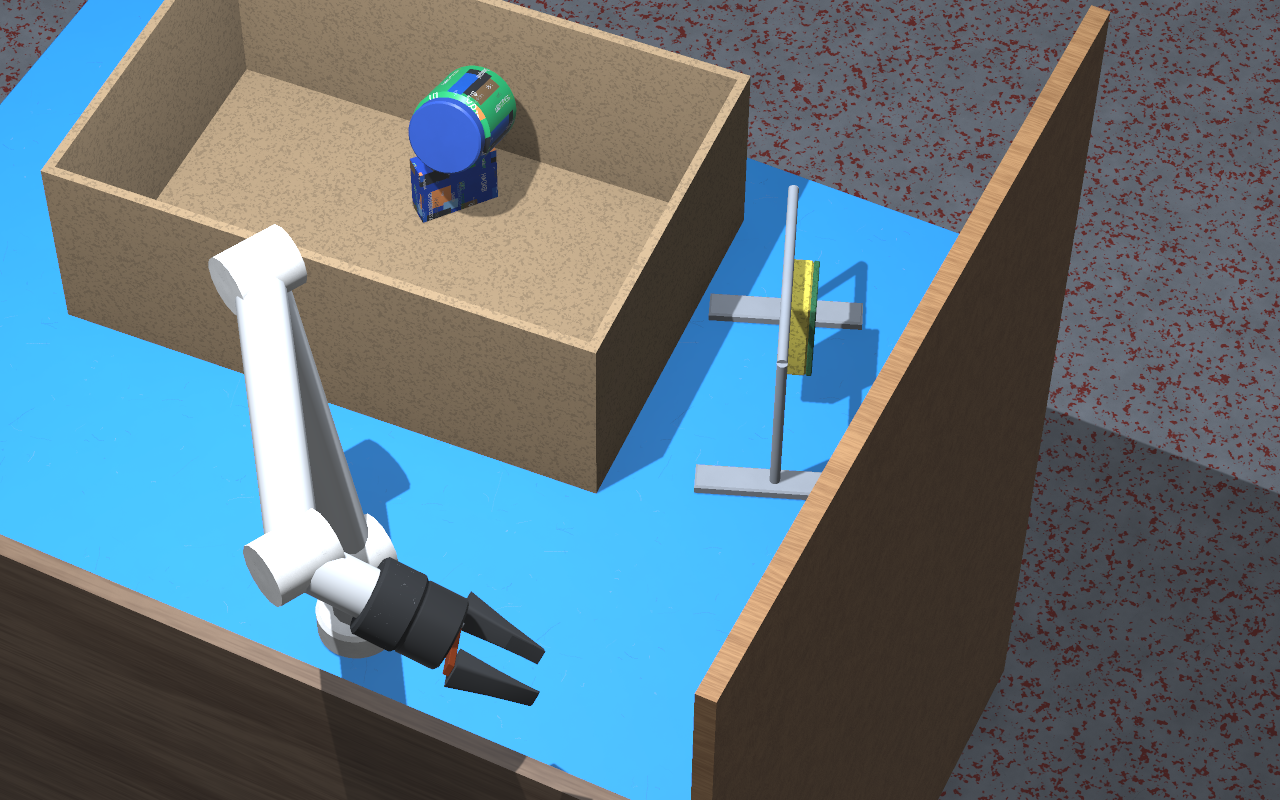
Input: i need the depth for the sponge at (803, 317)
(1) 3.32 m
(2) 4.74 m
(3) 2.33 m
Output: (1) 3.32 m
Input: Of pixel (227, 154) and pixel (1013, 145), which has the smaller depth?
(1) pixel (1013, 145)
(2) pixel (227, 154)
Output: (1) pixel (1013, 145)
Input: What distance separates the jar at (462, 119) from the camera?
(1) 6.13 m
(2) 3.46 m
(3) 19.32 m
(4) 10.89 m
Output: (2) 3.46 m
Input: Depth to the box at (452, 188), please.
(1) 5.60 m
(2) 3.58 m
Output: (2) 3.58 m
